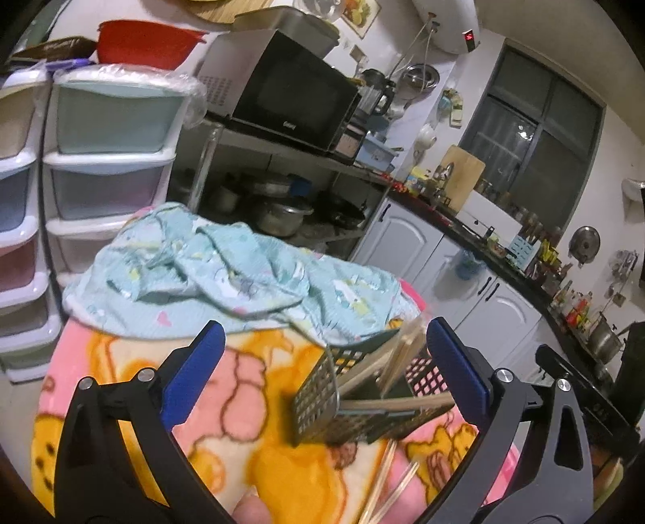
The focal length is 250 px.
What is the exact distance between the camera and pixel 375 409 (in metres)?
0.20

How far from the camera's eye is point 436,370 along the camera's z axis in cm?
28.8

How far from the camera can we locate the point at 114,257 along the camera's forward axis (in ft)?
0.94

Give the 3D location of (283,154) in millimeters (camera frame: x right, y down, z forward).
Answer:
(-108, -287, 651)

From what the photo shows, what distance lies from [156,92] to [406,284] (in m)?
0.84

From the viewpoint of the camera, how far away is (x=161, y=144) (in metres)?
0.44

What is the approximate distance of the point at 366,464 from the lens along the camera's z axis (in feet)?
0.76

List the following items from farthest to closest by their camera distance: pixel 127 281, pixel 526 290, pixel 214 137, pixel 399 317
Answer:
1. pixel 526 290
2. pixel 399 317
3. pixel 214 137
4. pixel 127 281

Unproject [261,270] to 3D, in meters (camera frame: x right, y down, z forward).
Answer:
(-0.101, 0.022, 0.410)

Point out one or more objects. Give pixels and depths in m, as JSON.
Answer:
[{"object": "pink cartoon blanket", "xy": [226, 407], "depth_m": 0.233}]

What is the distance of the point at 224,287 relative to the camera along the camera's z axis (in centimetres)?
36.9

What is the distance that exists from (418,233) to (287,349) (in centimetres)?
122.8

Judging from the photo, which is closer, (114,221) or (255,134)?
(114,221)

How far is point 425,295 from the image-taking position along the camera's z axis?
141.0cm

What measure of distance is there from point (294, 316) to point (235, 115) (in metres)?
0.46

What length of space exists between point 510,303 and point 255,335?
1.41 meters

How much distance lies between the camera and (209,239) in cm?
41.8

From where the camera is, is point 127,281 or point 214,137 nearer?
point 127,281
